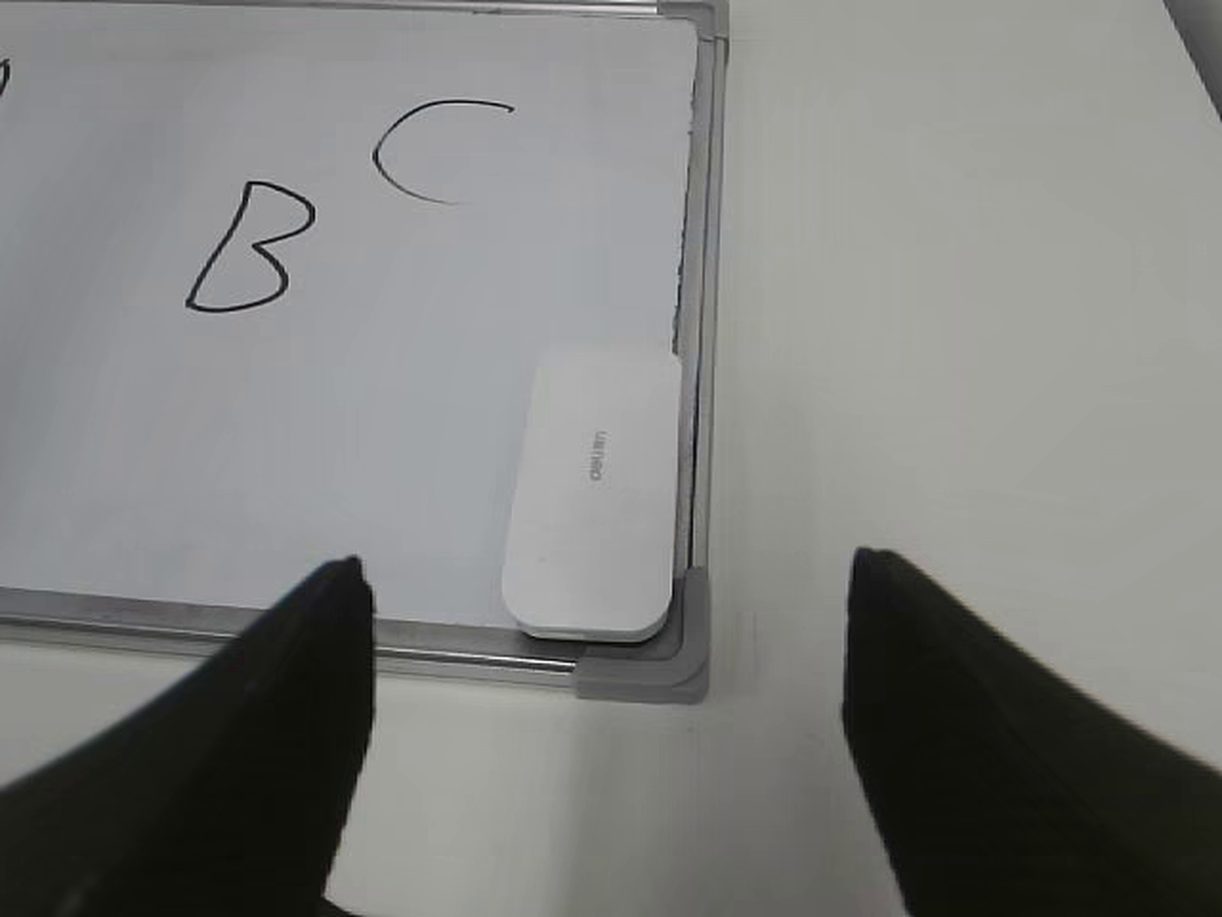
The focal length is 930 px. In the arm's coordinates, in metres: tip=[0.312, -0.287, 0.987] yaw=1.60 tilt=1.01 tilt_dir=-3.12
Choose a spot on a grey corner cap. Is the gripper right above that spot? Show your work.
Grey corner cap: at (661, 665)
Going straight down, the gripper lands at: (595, 870)
Offset right in the image: about 0.023 m
Offset up in the image: about 0.062 m
Image right, in the arm's axes = (cos(yaw), sin(yaw)) = (cos(1.60), sin(1.60)) = (-0.029, 1.000)
Image up, in the arm's axes = (-sin(yaw), cos(yaw)) = (-1.000, -0.029)
Move = offset right * image right + offset up * image up = 0.023 * (-0.029, 1.000) + 0.062 * (-1.000, -0.029) = (-0.063, 0.021) m
New position = tip + move = (0.312, -0.287) + (-0.063, 0.021) = (0.249, -0.266) m
Distance to move = sqrt((-0.063)^2 + 0.021^2) = 0.066 m
Lined up (within 0.02 m)? 0.066 >= 0.02, so no
